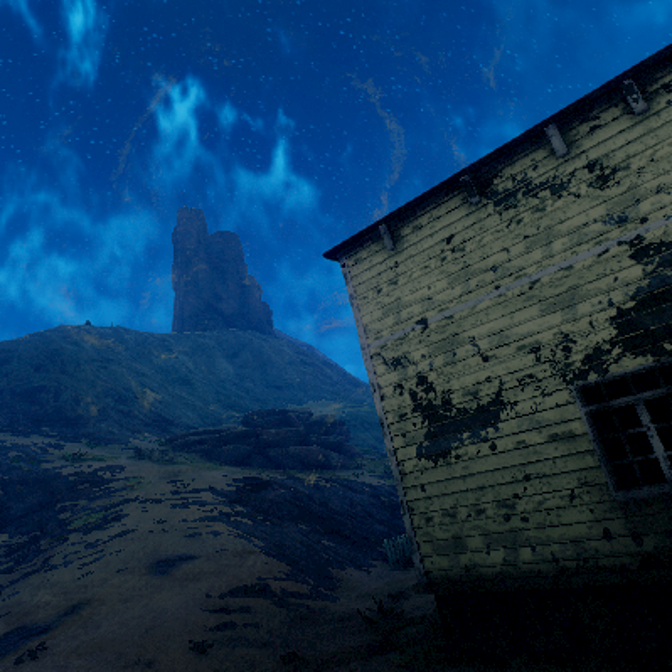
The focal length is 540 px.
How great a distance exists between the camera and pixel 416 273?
32.3 feet

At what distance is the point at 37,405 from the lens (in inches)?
1524

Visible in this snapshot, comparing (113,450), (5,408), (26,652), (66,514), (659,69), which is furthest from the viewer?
(5,408)

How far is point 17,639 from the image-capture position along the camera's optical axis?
12.4m

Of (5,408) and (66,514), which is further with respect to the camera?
(5,408)

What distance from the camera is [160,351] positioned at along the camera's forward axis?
63438mm

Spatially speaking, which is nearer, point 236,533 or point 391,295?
point 391,295

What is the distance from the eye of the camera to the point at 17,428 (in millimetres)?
34784

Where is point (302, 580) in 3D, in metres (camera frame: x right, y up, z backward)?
(-0.98, -6.34, -14.95)

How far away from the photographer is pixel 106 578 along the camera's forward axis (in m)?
15.2

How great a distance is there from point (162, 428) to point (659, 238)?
38.6 m

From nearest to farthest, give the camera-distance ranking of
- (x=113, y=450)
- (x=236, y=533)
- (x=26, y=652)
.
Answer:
1. (x=26, y=652)
2. (x=236, y=533)
3. (x=113, y=450)

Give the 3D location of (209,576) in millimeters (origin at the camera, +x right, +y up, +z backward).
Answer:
(-3359, -6184, -14505)

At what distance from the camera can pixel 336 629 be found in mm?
12270

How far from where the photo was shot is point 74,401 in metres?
39.8

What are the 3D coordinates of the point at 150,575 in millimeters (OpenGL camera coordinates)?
(-5083, -6403, -14938)

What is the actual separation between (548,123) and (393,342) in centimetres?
439

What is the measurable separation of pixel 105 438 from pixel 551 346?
109ft

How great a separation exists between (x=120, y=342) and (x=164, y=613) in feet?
167

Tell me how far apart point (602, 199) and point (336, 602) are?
1130 centimetres

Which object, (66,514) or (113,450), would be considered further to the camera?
(113,450)

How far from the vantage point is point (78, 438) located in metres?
34.9

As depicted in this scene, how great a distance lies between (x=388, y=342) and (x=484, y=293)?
2.02m
